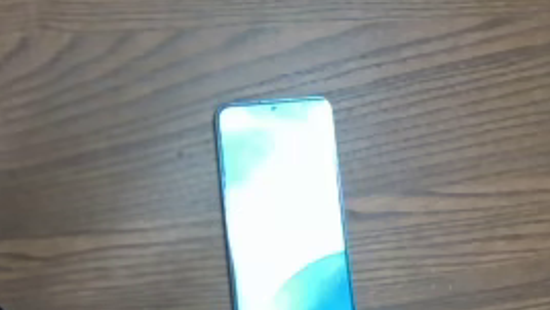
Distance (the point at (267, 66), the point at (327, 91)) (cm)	4
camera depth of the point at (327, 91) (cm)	45
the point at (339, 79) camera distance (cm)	45
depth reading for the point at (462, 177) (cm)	46
